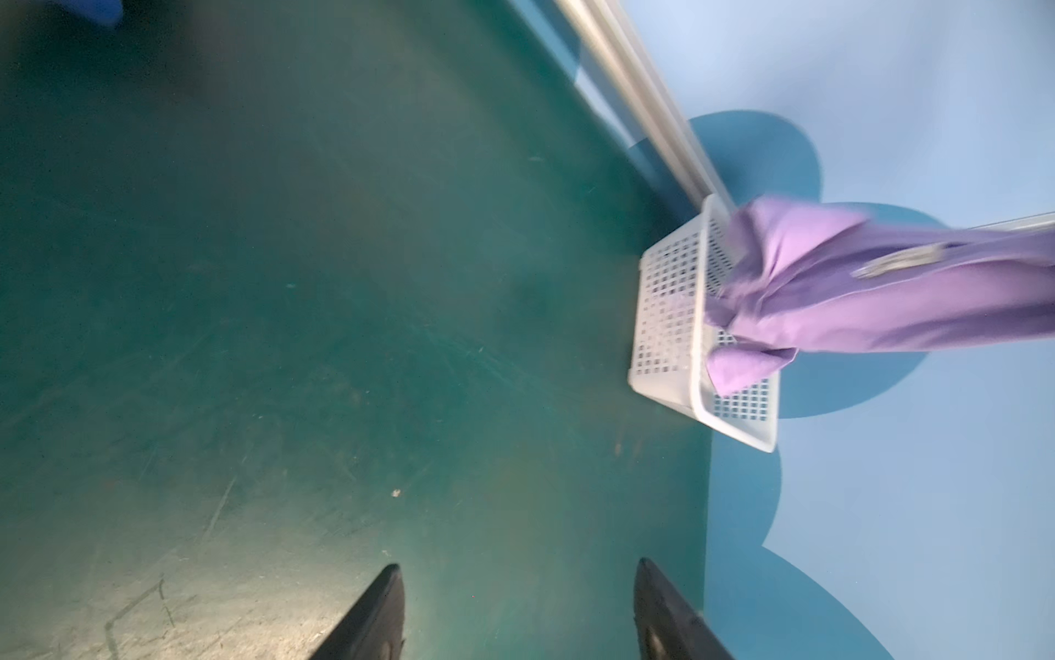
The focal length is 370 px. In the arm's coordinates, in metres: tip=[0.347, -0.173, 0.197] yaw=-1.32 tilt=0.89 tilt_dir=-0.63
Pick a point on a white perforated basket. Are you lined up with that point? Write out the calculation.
White perforated basket: pixel (687, 264)
Spot straight below the gripper: (306, 457)
Gap right in the picture ≈ 0.362 m
Gap up in the picture ≈ 0.164 m
Picture right, in the arm's axes = (cos(yaw), sin(yaw)) = (cos(-1.32), sin(-1.32)) = (0.248, -0.969)
Picture up, in the arm's axes = (-sin(yaw), cos(yaw)) = (0.969, 0.248)
Move = gap right × picture right + gap up × picture up = 0.362 × (0.248, -0.969) + 0.164 × (0.969, 0.248) = (0.249, -0.310) m
Target = tip + move = (0.347, -0.173) + (0.249, -0.310) = (0.596, -0.483) m
Distance to move = √(0.249² + (-0.310)²) = 0.398 m
Lined up (within 0.02 m)? 0.398 ≥ 0.02, so no
